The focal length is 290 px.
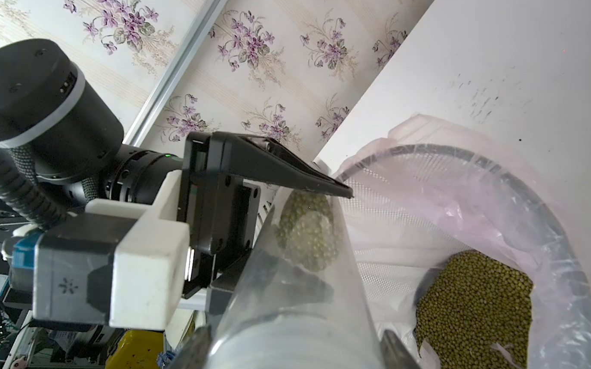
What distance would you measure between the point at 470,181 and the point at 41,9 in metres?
0.660

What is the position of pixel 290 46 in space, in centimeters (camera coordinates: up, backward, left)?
(29.4, -65.4, 1.1)

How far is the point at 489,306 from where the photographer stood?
37.5 cm

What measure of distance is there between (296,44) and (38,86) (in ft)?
1.945

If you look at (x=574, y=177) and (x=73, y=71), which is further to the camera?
(x=574, y=177)

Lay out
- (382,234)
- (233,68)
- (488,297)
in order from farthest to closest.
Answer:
(233,68) → (488,297) → (382,234)

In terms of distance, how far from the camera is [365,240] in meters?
0.345

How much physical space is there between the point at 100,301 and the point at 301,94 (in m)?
0.678

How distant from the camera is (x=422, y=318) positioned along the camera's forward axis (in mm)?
433

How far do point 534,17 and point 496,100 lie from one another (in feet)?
0.503

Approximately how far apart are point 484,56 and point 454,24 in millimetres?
123

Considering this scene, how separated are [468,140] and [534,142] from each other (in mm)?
301

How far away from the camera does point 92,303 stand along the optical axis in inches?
4.07

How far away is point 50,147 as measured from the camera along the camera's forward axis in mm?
154

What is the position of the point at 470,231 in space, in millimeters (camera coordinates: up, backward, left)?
(-44, -290, -175)

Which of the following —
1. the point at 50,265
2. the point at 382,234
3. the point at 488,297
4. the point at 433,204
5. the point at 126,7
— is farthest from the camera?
the point at 126,7

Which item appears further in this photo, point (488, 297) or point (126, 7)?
point (126, 7)

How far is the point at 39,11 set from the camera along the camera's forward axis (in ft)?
1.542

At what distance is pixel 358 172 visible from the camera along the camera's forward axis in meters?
0.295

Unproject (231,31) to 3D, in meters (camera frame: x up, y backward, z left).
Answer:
(0.295, -0.593, 0.131)

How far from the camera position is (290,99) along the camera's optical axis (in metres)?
0.722

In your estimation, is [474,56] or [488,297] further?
[474,56]

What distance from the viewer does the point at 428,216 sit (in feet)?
1.001
